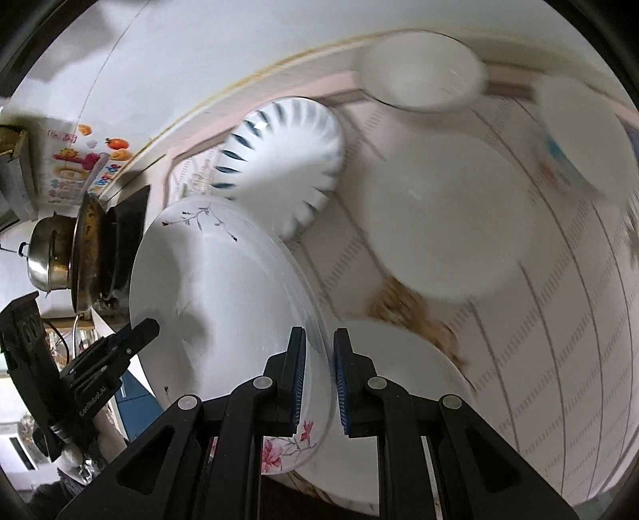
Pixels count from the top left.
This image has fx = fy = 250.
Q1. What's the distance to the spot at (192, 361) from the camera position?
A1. About 0.181 meters

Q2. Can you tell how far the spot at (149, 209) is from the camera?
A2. About 0.452 meters

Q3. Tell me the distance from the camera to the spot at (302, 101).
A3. About 0.243 meters

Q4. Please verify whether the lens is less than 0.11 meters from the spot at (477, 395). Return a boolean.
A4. False

